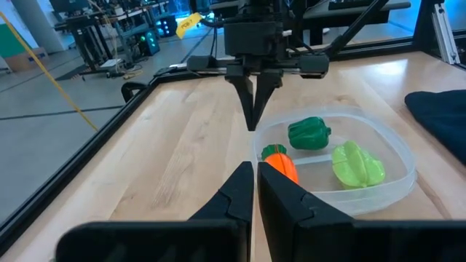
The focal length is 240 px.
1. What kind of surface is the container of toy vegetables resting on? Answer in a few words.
A light wooden tabletop
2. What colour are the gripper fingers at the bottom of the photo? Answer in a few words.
Black
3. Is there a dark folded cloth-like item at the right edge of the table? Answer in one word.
Yes
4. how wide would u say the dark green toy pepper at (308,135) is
0.059 meters
